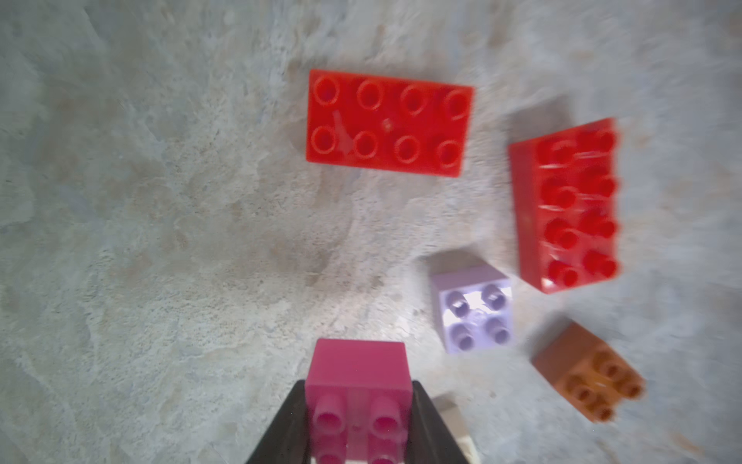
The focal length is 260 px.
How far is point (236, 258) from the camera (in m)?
0.133
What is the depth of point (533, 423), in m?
0.156
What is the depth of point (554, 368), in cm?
13.6
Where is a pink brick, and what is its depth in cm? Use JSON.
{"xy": [359, 382], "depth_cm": 7.7}
